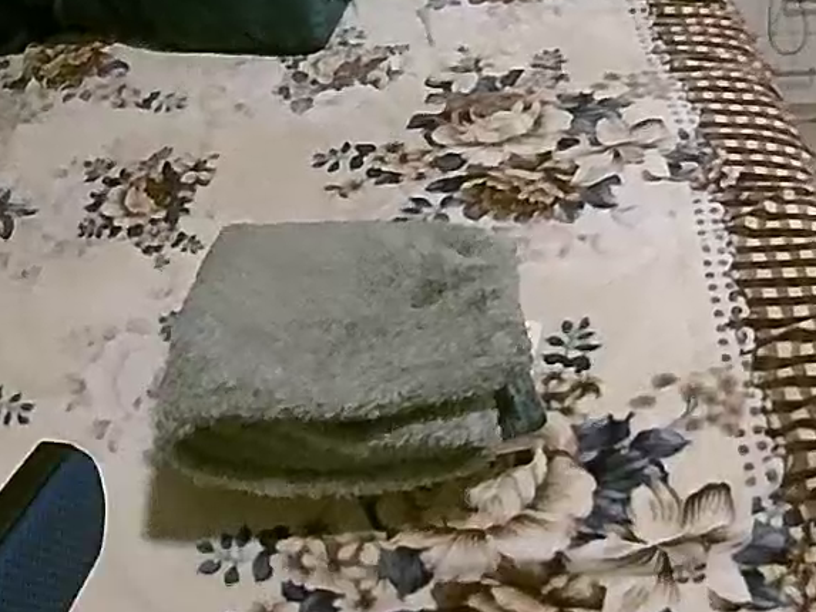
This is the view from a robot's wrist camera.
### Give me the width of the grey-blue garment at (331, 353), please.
Roughly 0.278 m.

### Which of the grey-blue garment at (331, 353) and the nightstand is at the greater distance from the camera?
The nightstand.

